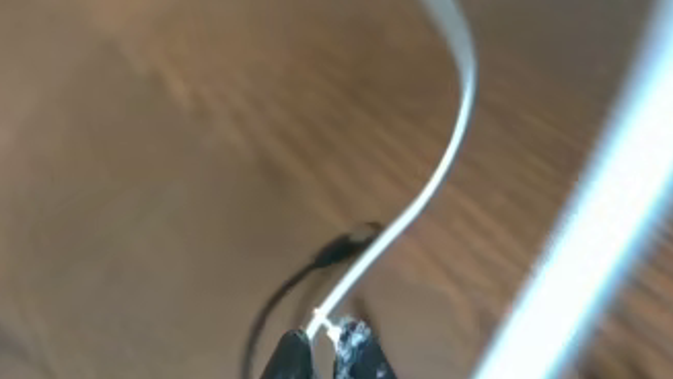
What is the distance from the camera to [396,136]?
38.0 centimetres

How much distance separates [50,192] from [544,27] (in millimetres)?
356

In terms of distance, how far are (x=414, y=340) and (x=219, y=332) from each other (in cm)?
11.3

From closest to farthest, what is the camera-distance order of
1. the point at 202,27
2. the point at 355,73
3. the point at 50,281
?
the point at 355,73 < the point at 50,281 < the point at 202,27

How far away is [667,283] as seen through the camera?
29.3cm

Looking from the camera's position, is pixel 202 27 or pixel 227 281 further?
pixel 202 27

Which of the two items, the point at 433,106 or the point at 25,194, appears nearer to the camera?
the point at 433,106

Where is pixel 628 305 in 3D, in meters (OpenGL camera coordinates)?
(0.126, -0.050, -0.296)

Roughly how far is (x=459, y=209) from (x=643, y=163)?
0.290ft

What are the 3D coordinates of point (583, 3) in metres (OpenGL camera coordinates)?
(0.136, 0.103, -0.368)

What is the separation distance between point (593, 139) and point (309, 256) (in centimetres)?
15.9

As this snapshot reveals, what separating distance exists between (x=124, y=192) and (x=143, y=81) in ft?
0.307

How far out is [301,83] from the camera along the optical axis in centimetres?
42.7

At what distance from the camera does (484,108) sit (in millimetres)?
365

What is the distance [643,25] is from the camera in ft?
1.141

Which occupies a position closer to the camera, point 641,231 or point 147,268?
point 641,231

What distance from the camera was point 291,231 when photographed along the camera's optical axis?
383 millimetres

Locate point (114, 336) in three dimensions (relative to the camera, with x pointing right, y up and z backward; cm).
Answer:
(-13.4, -8.8, -40.3)

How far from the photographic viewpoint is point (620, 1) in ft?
1.178

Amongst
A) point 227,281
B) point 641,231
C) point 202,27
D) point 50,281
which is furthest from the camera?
point 202,27

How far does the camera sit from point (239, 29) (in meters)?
0.473

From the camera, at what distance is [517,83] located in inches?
14.31

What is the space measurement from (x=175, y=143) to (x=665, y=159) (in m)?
0.296
